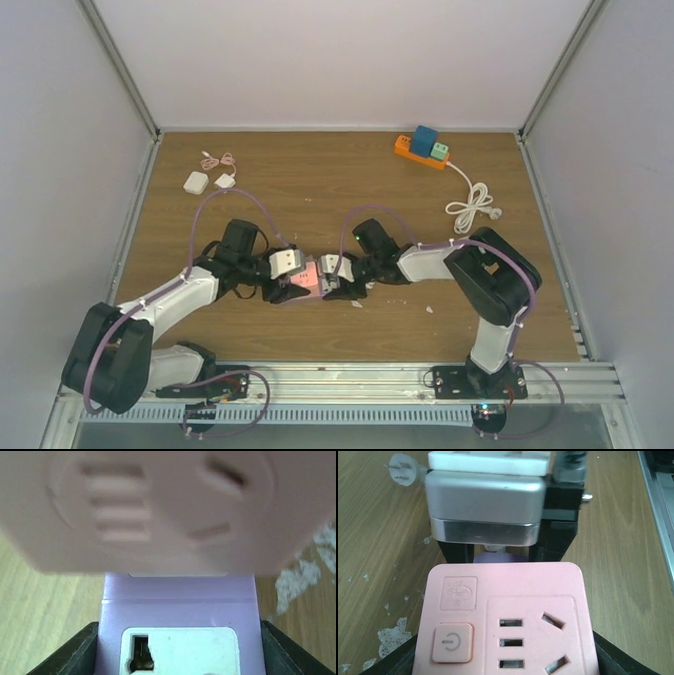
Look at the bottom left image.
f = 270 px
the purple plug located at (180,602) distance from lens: 3 in
